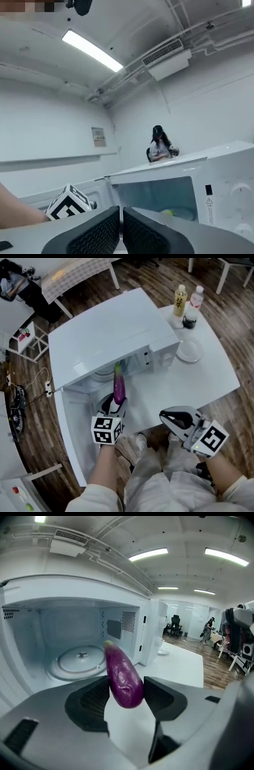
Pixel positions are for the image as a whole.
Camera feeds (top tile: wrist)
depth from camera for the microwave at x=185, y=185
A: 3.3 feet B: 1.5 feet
B: 1.5 feet
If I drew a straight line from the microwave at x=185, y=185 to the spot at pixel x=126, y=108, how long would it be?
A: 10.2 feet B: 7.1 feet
A: 10.2 feet
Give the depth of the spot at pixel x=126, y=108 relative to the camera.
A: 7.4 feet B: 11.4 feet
B: 11.4 feet
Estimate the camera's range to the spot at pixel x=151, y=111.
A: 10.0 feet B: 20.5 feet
A: 10.0 feet
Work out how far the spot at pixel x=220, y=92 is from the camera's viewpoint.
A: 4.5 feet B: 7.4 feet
B: 7.4 feet
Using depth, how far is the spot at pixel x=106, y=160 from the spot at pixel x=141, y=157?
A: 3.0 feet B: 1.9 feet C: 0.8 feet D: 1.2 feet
A: 3.0 feet
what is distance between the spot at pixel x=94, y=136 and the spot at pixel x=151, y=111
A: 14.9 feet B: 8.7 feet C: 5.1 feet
C: 5.1 feet
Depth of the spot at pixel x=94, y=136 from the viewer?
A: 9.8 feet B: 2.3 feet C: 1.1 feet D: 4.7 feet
A: 9.8 feet
